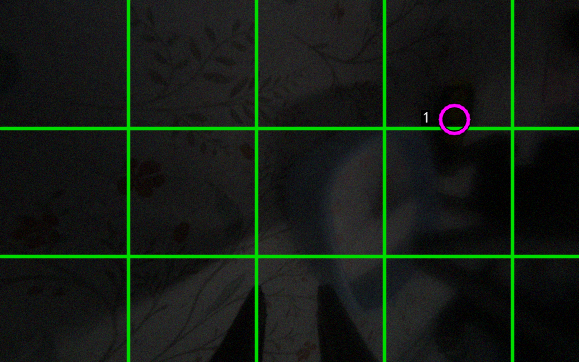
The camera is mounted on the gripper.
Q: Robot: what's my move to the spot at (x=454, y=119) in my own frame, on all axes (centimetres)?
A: Travel 13.9 cm to the right, 5.4 cm up and 11.1 cm forward.
